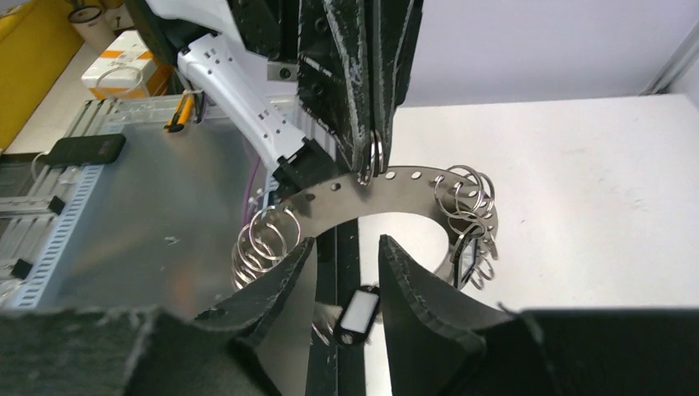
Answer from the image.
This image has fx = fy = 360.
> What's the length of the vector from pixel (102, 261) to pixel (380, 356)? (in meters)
0.477
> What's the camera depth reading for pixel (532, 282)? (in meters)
0.524
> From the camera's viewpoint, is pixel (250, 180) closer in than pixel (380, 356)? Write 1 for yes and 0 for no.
0
